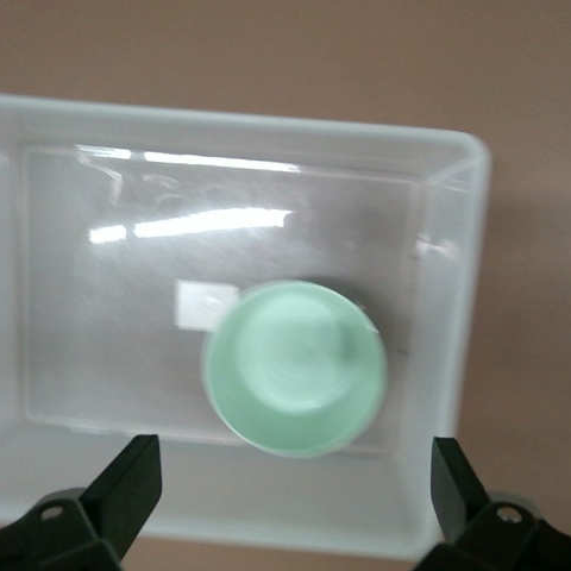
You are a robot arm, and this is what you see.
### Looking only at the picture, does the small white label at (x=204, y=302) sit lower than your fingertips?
no

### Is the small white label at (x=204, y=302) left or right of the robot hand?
left

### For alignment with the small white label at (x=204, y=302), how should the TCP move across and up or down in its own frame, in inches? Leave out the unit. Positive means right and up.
[-3.2, 1.4]

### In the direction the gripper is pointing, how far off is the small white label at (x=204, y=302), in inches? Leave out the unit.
7.4

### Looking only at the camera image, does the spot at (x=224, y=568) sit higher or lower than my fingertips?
lower

